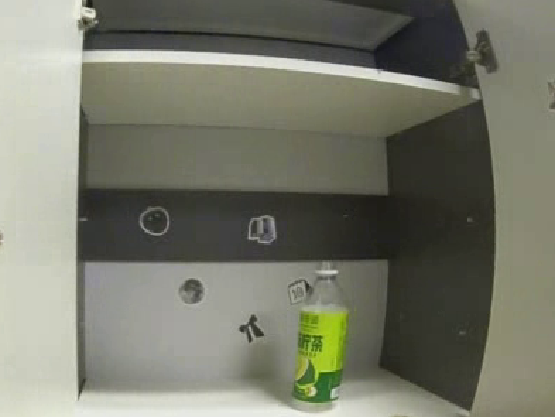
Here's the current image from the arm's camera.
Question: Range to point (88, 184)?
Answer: 0.622 metres, roughly.

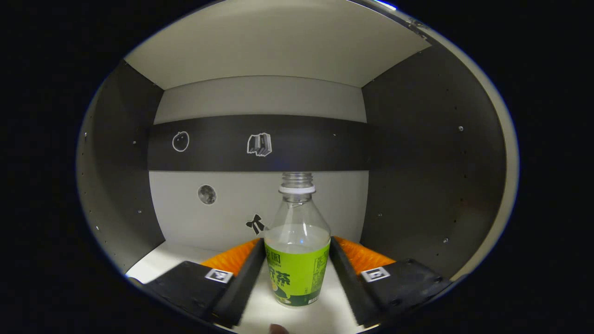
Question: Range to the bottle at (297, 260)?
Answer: 0.099 metres, roughly.

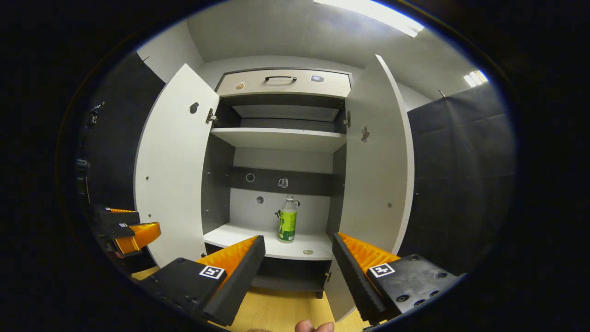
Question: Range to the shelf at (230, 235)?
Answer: 0.512 metres, roughly.

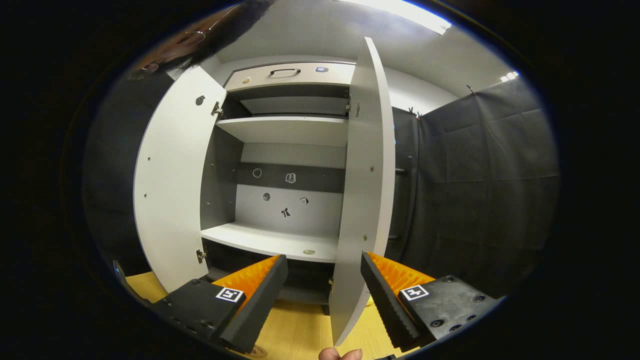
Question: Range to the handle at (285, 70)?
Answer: 0.449 metres, roughly.

